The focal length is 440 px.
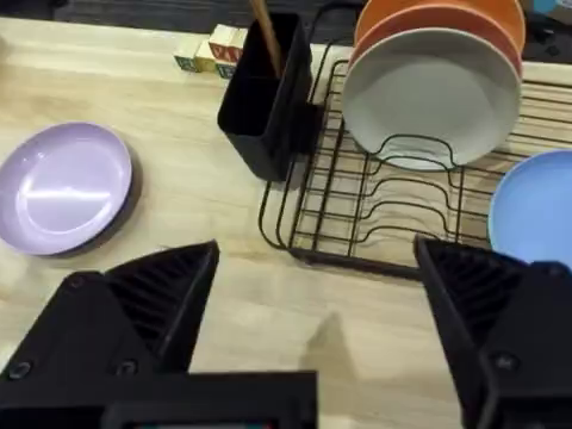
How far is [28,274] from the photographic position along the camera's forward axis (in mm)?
524

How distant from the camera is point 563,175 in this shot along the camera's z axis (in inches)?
17.43

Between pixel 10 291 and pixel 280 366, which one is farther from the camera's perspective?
pixel 10 291

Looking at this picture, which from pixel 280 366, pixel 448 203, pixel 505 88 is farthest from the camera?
pixel 448 203

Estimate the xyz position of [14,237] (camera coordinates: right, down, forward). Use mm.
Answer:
(-316, 27, 528)

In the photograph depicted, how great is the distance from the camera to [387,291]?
459mm

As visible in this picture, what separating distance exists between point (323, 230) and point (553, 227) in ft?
0.788

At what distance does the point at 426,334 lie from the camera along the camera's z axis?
17.21 inches

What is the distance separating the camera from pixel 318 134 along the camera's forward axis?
53.0 cm

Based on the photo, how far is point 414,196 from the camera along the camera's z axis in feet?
1.620

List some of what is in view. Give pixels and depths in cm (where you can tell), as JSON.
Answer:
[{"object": "rack", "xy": [329, 204], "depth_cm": 50.4}, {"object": "upright white plate", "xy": [430, 97], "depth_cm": 44.3}, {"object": "orange plate", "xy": [436, 18], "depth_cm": 38.1}, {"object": "black utensil holder", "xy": [269, 97]}]

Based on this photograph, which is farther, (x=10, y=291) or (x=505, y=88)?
(x=10, y=291)

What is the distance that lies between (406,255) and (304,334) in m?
0.139

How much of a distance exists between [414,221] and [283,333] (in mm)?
189

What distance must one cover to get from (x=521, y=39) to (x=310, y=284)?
0.331 m

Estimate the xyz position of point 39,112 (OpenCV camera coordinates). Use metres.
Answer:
(-0.337, -0.140, 0.615)

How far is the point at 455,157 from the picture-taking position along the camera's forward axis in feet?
1.563

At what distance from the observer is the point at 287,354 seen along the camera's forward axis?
1.473 feet
